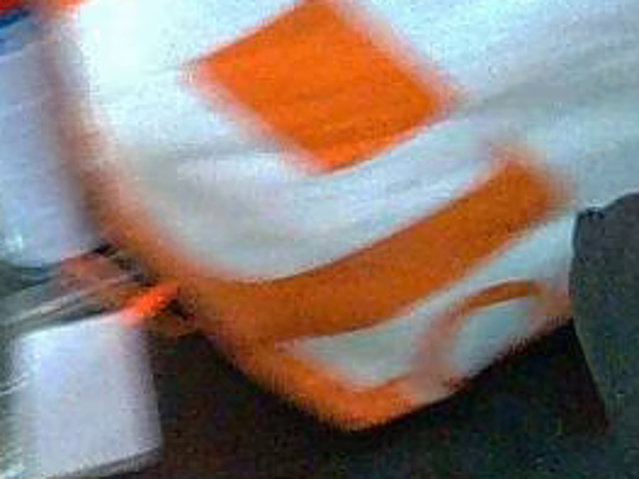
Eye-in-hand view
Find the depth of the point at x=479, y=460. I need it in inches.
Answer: around 14.6 inches
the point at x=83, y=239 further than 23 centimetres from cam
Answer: yes
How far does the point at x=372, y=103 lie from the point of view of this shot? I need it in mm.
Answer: around 298 millimetres
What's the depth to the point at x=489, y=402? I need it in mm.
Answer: around 388 millimetres
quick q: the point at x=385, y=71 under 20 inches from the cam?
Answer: yes
